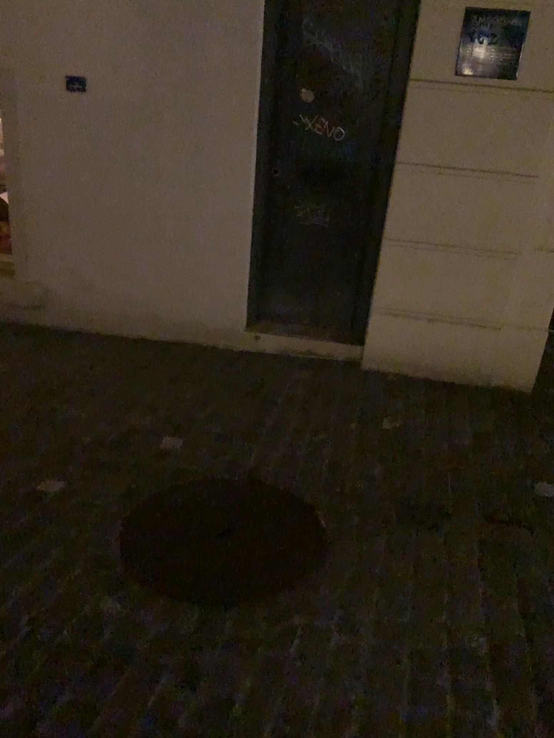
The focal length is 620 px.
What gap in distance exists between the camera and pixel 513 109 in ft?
9.41

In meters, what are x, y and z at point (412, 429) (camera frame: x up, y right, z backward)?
(-0.32, 0.64, -2.88)

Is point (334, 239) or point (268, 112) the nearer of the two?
point (268, 112)

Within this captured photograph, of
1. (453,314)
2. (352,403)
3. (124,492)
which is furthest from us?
(453,314)

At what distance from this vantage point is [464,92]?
2873 mm

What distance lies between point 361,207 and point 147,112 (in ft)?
4.10

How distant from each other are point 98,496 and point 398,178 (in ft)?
6.75

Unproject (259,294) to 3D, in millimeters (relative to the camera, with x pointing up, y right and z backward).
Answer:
(400, -97, -3678)

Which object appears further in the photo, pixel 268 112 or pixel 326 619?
pixel 268 112

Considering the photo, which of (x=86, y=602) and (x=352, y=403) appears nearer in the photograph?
(x=86, y=602)

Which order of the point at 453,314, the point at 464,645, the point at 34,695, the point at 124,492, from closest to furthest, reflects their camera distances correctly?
the point at 34,695
the point at 464,645
the point at 124,492
the point at 453,314

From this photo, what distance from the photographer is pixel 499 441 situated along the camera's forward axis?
2.83 meters

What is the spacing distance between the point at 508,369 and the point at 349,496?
1462mm

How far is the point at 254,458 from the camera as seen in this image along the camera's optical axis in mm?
2596

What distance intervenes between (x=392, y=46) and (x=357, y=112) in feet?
1.16

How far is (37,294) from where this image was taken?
378 centimetres

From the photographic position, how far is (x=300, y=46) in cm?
319

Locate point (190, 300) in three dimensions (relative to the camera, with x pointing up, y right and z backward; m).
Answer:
(0.36, -0.50, -3.59)

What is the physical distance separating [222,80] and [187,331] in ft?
4.54

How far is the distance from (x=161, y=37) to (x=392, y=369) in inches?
82.7

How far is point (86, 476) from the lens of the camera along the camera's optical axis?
7.89ft

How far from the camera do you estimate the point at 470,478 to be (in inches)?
100

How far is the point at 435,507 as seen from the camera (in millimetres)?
2355
